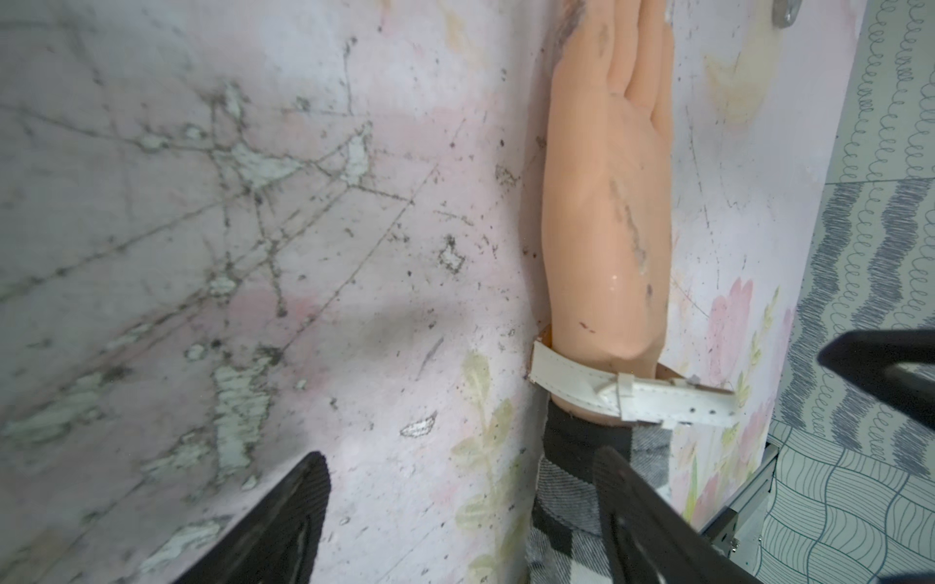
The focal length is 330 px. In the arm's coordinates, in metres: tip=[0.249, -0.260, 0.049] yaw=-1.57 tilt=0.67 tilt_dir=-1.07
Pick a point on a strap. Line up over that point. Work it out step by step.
Strap: pixel (667, 402)
Spot straight below the gripper: (410, 416)
Offset right in the image ≈ 0.069 m
Offset up in the image ≈ 0.010 m
Image right, in the arm's axes = (cos(yaw), sin(yaw)) = (cos(-1.57), sin(-1.57)) = (0.001, -1.000)
Image up, in the arm's axes = (-sin(yaw), cos(yaw)) = (1.000, 0.001)
Move = offset right × image right + offset up × image up = 0.069 × (0.001, -1.000) + 0.010 × (1.000, 0.001) = (0.010, -0.069) m
New position = tip + move = (0.249, -0.260) + (0.010, -0.069) = (0.259, -0.329) m
Distance to move = √(0.010² + (-0.069)²) = 0.070 m
Lined up before the move (within 0.02 m)? 0.070 ≥ 0.02, so no
